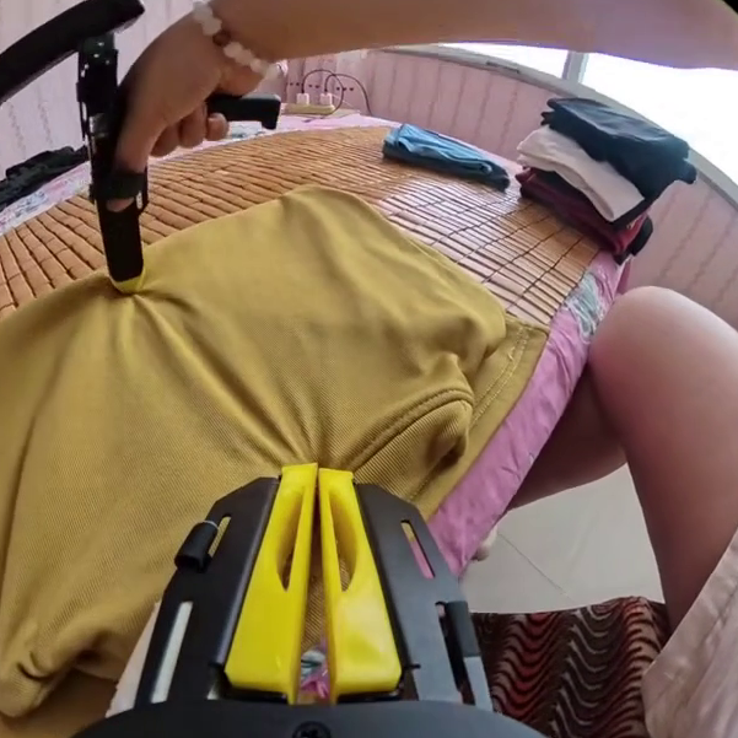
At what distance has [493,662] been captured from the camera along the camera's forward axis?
1.022ft

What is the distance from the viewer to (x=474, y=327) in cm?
28.8

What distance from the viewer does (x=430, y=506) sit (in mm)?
205

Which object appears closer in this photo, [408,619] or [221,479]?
[408,619]

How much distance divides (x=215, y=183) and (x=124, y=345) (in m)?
0.517

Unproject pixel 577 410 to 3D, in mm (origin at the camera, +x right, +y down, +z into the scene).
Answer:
(288, 41, 432)

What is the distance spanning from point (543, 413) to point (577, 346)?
148mm

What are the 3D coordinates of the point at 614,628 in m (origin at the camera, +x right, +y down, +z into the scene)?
(0.230, 0.203, 0.202)

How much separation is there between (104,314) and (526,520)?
1.019 m

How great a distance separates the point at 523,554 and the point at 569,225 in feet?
2.732

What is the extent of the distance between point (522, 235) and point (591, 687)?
66.4 cm

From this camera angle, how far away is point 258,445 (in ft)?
0.636

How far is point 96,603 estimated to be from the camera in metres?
0.112

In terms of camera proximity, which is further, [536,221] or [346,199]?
[536,221]

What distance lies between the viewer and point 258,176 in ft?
2.077

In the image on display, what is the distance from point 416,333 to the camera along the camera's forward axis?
268mm

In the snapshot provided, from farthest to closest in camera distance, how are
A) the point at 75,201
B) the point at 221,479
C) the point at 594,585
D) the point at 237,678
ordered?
1. the point at 594,585
2. the point at 75,201
3. the point at 221,479
4. the point at 237,678

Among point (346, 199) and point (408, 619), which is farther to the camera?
point (346, 199)

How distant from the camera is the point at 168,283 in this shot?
27.3 cm

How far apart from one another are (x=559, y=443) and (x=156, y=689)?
1.762 ft

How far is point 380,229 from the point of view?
1.205 ft

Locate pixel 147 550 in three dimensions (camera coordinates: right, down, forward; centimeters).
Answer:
(-11.8, 9.1, 14.0)

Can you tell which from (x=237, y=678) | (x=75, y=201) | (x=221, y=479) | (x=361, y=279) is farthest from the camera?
(x=75, y=201)
